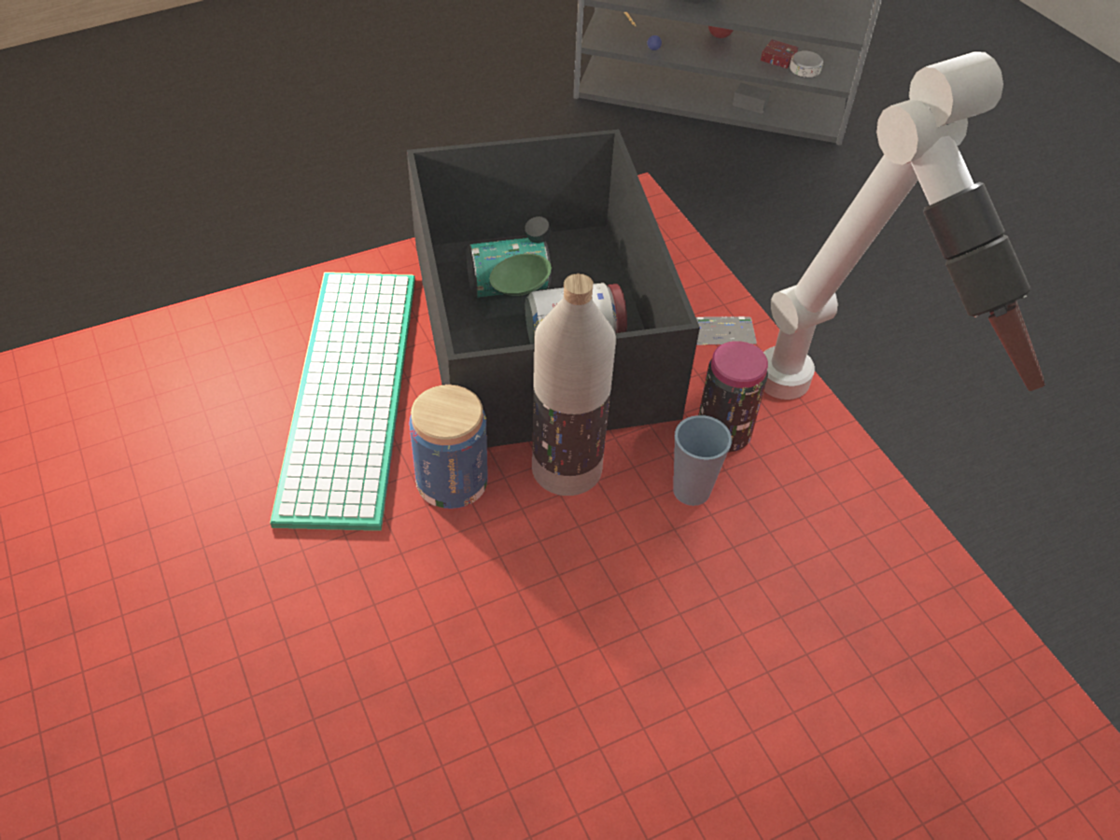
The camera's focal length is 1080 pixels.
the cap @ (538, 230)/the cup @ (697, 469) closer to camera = the cup
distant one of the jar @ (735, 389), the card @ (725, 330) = the card
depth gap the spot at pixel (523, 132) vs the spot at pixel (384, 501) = 1.7 m
